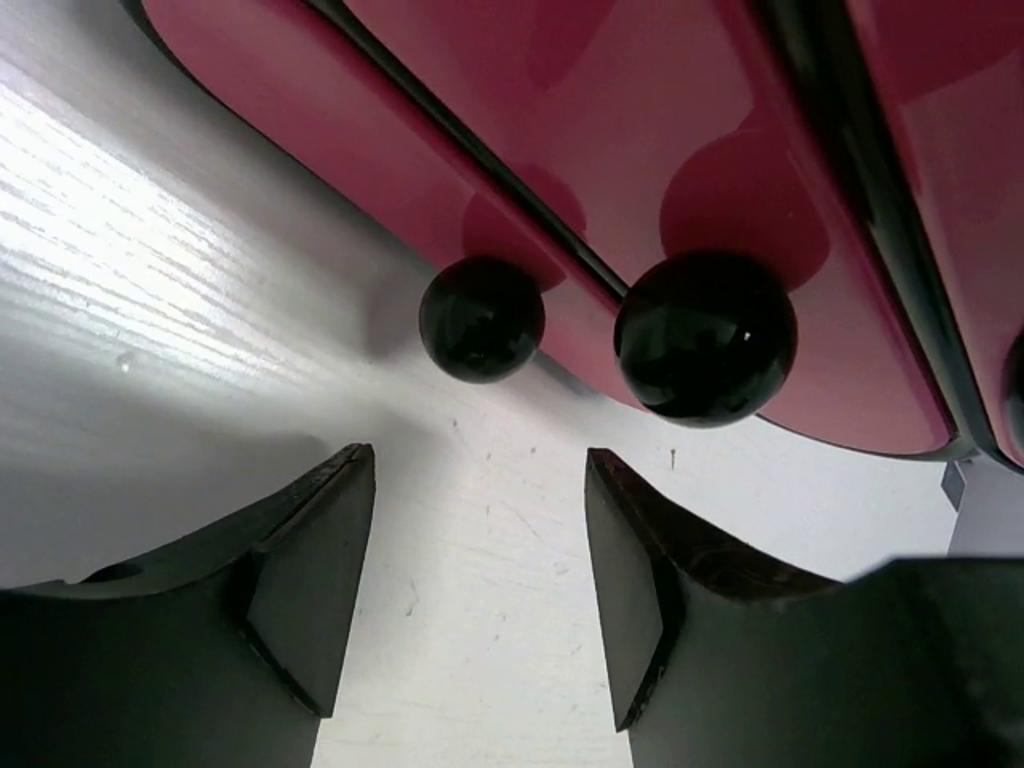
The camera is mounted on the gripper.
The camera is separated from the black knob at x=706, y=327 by 0.102 meters.
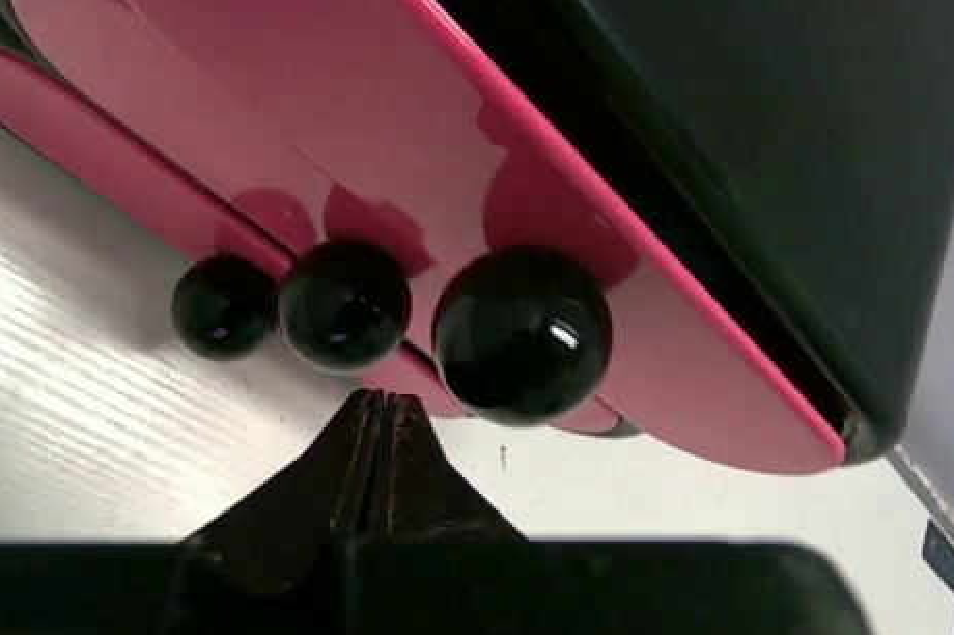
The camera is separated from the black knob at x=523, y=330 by 0.128 meters.
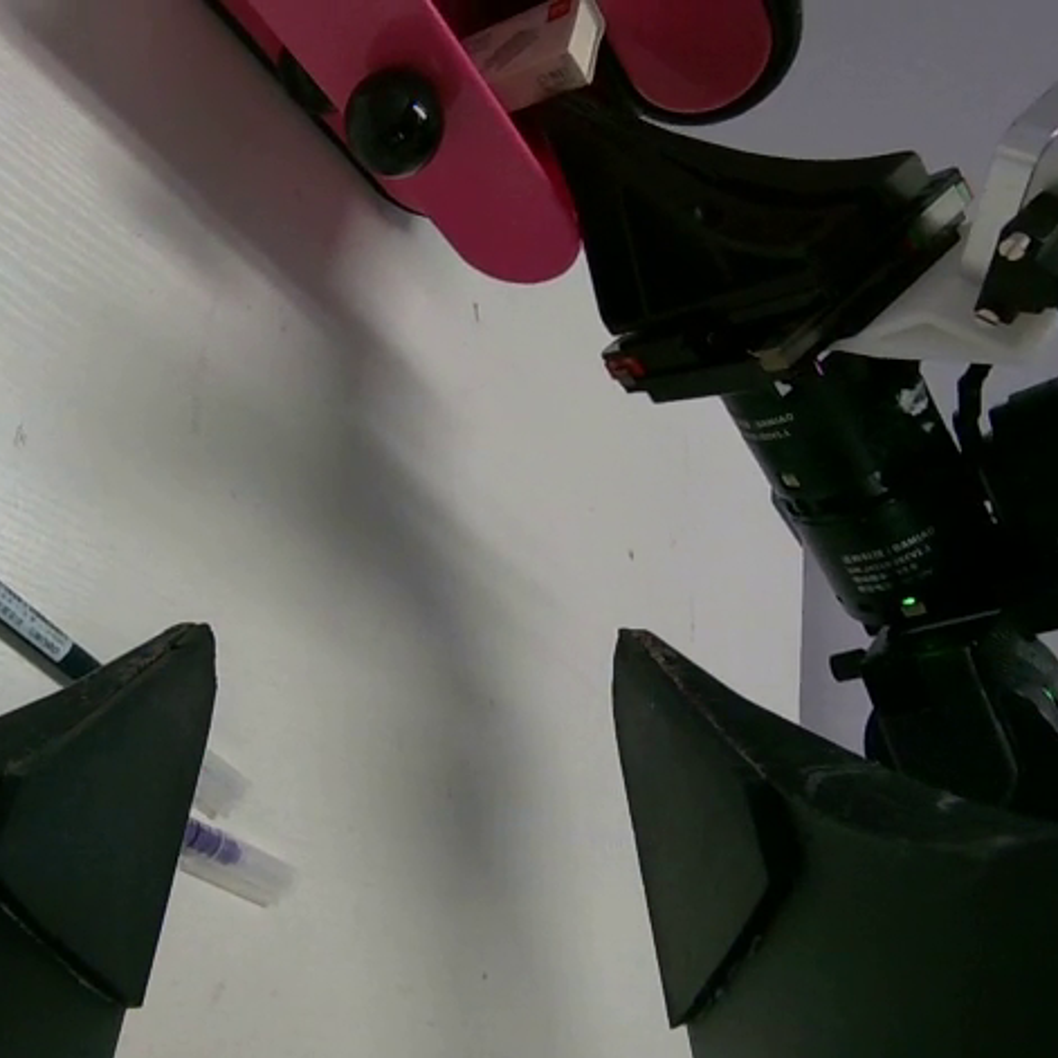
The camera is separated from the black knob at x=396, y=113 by 0.254 meters.
